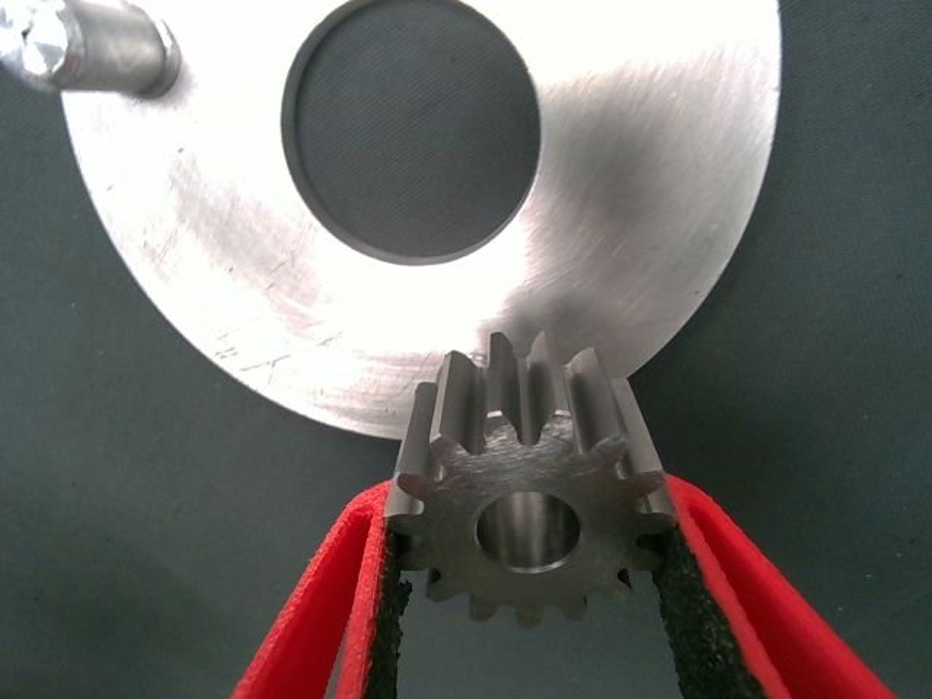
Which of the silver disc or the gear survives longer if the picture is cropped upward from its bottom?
the silver disc
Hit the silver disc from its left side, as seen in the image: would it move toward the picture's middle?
no
